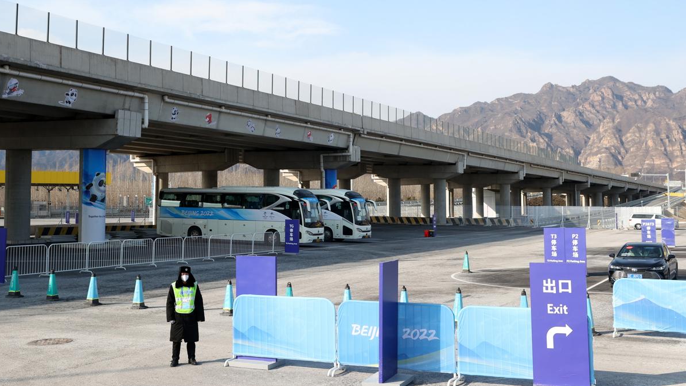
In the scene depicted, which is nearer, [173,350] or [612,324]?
[173,350]

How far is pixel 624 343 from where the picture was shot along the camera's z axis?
12577 millimetres

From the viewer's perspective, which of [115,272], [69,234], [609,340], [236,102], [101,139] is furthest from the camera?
[69,234]

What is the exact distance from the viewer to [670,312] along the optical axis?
1328 centimetres

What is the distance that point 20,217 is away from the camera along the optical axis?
37635mm

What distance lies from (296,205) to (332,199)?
20.0 ft

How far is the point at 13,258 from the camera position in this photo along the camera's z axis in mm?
24467

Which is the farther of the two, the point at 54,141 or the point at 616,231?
the point at 616,231

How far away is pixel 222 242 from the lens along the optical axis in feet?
105

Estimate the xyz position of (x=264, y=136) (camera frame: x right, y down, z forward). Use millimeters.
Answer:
(-5028, -3646, 43156)

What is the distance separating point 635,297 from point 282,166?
43.0 meters

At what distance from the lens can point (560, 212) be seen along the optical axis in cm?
7453

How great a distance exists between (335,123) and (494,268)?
967 inches

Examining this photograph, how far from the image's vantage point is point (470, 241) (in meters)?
45.9

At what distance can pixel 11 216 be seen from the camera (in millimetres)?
37570

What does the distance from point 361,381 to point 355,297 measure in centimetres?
822

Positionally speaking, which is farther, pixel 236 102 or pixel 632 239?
pixel 632 239

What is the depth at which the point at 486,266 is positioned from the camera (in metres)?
27.5

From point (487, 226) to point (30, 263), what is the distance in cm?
5556

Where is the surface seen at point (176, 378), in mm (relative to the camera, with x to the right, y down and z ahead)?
(-2483, 2761, 9990)

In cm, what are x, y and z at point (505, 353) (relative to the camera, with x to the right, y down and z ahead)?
(233, 231, 965)

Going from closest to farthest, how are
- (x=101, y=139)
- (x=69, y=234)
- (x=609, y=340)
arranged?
(x=609, y=340), (x=101, y=139), (x=69, y=234)

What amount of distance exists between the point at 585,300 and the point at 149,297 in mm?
13029
